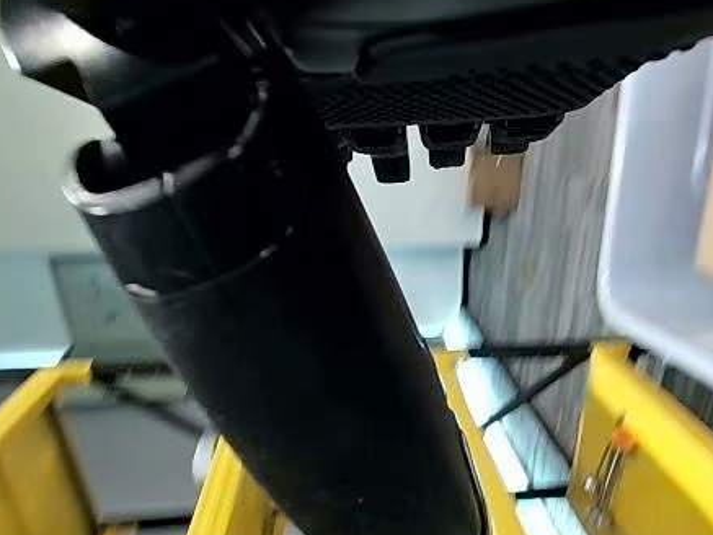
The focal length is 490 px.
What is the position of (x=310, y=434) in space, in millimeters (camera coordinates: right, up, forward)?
(-6, -23, 68)

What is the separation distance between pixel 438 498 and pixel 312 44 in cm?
6.7

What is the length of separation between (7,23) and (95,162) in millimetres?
14

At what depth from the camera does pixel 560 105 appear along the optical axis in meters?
0.077

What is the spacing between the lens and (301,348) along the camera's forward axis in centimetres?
6.2

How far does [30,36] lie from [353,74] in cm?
3.1

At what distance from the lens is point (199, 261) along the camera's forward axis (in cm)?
5.5

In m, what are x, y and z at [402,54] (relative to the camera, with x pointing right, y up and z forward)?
(0.005, 0.023, 0.055)

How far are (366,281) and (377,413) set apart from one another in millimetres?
19

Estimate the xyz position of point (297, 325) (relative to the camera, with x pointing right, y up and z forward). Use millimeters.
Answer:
(-7, -7, 61)

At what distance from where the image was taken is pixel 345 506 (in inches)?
2.93

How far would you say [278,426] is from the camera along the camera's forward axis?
66 mm

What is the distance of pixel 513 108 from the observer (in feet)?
0.249

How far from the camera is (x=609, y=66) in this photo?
0.061 m

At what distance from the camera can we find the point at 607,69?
0.063 m

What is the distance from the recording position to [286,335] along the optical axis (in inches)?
2.39
